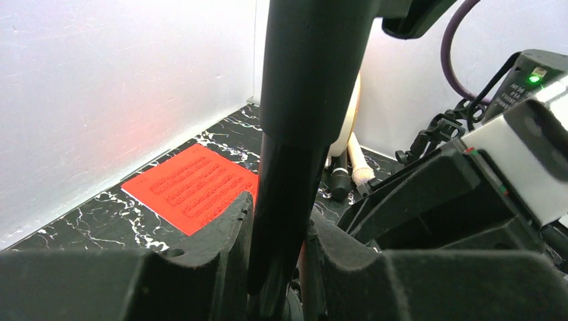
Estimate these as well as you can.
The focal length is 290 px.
Point [124, 217] and point [187, 242]: which of them is farther from the lens? Answer in JSON.
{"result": "point [124, 217]"}
Say the depth of point [35, 77]. [cm] Answer in JSON.
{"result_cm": 41.4}
Tell me if point [268, 235] is beyond 4.4 centimetres from the camera. Answer in JSON.
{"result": true}
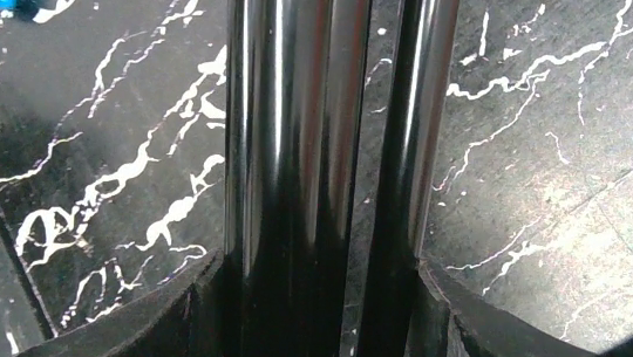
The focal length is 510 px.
Point [12, 38] and point [242, 146]: which of them is farther from the lens? Answer in JSON.
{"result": "point [12, 38]"}
Say the depth of point [590, 158]. [cm] Answer in JSON.
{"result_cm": 17.5}
Tell me if point [630, 276] is beyond 37 centimetres from the camera. Answer in JSON.
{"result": false}
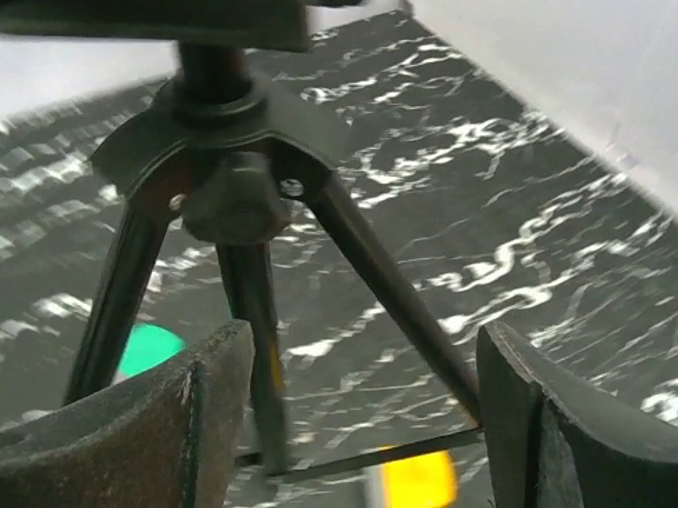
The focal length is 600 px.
Point [137, 354] and point [206, 421]: which of them is farther from the lens? Answer in JSON.
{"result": "point [137, 354]"}
Say the depth of point [165, 482]. [cm] Answer in JSON.
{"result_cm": 9.2}
Tell me if point [47, 392] is beyond 25 centimetres from the camera. Answer in JSON.
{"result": true}
